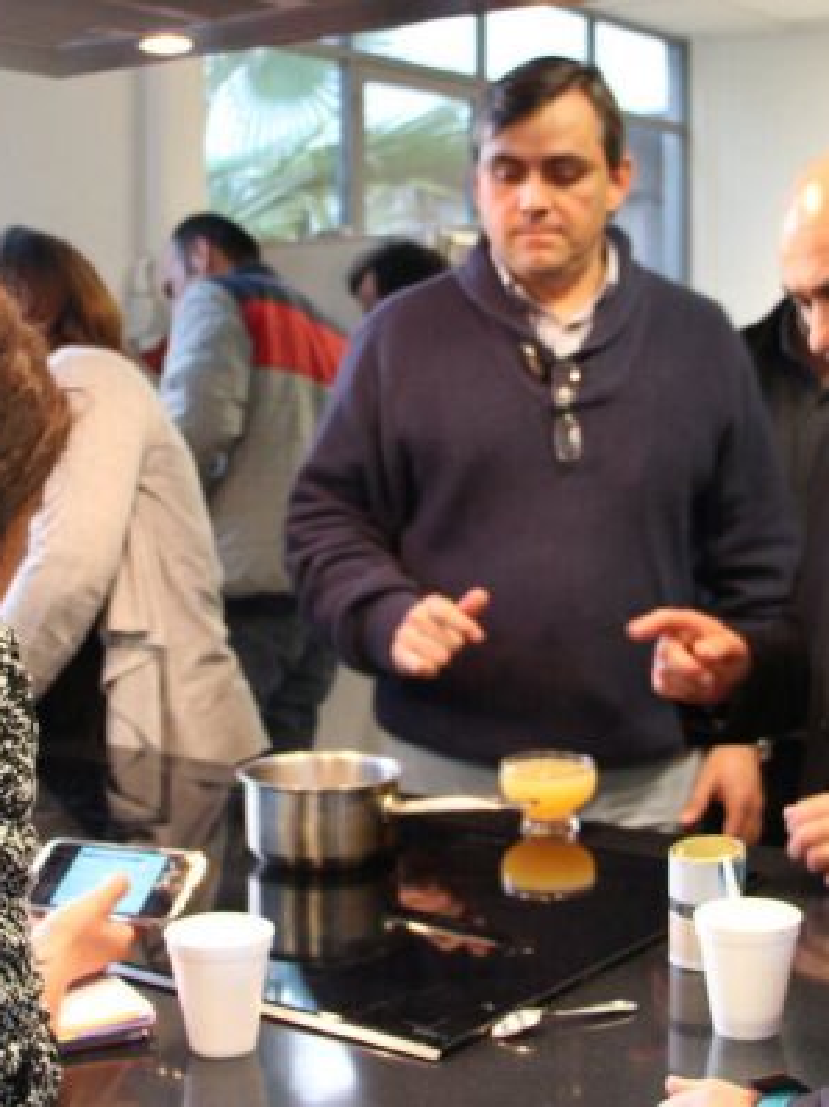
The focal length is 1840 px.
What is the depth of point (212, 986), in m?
1.298
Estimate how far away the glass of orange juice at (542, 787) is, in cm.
181.5
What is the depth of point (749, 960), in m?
1.309
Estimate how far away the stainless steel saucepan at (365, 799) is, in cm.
172.5
